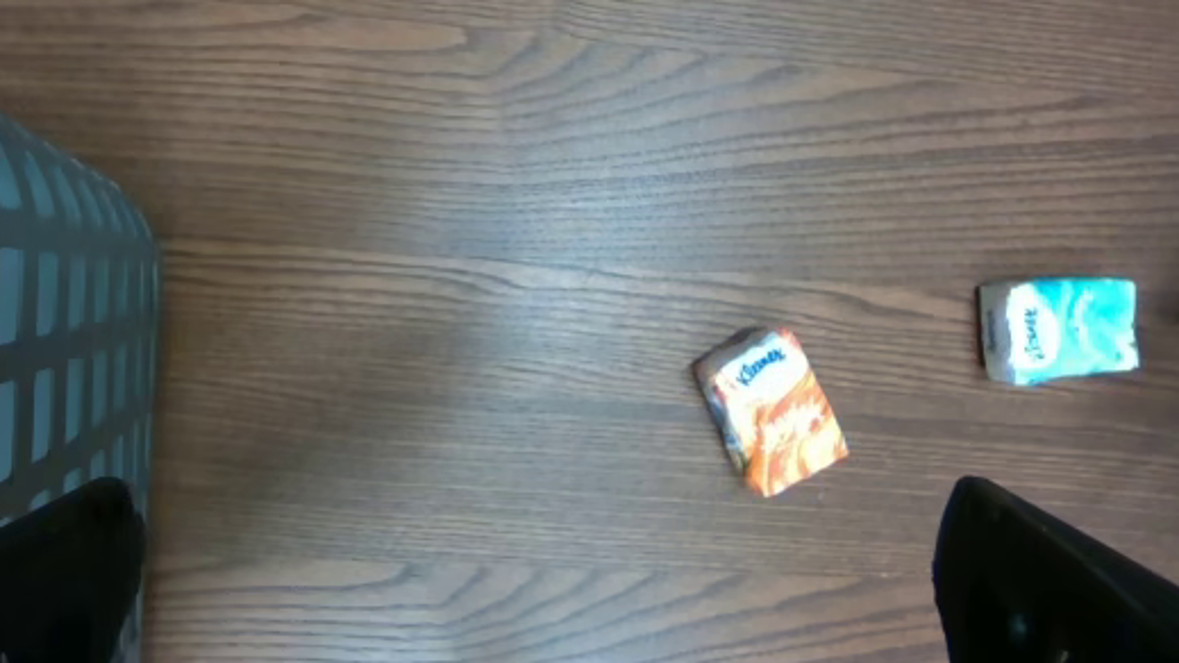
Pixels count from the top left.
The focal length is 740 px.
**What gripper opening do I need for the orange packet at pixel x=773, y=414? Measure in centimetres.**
5.4 cm

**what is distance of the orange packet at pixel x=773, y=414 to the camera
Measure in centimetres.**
37.5 cm

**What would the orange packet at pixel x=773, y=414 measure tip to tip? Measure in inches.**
3.1 in

